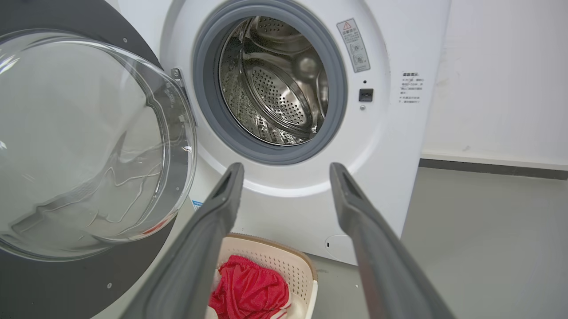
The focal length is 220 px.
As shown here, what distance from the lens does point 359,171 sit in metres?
0.436

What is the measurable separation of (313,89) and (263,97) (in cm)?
20.4

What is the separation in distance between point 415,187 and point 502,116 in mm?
409

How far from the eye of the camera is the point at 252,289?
50.0 centimetres

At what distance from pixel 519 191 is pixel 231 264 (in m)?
1.063

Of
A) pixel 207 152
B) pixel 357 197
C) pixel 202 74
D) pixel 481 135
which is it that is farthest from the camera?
pixel 481 135

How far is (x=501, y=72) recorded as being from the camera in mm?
727

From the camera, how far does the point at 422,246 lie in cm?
65.2

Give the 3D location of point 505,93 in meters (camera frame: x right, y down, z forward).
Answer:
(0.805, -0.230, 0.750)

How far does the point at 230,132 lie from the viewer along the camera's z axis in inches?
21.94

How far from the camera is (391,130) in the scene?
37.6 centimetres

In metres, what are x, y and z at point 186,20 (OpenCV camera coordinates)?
(-0.192, -0.276, 0.433)

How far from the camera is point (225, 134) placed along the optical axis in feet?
1.801

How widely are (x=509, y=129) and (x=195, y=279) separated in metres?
1.160

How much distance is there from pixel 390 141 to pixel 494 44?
0.706m

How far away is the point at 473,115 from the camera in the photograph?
0.819 m

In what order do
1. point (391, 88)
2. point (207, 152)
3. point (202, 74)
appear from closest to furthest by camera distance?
point (391, 88) → point (202, 74) → point (207, 152)

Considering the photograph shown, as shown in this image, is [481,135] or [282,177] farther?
[481,135]

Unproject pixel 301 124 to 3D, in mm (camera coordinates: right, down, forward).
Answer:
(76, -133, 876)

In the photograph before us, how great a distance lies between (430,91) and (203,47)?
427 mm

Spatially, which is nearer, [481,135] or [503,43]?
[503,43]

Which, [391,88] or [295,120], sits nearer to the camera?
[391,88]

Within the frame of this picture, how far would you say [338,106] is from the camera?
40.6cm
